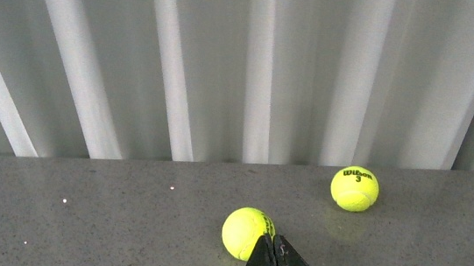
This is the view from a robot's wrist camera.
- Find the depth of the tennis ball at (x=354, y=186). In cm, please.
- Approx. 50.3 cm.
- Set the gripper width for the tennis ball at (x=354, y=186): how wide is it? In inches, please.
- Approx. 2.6 in.
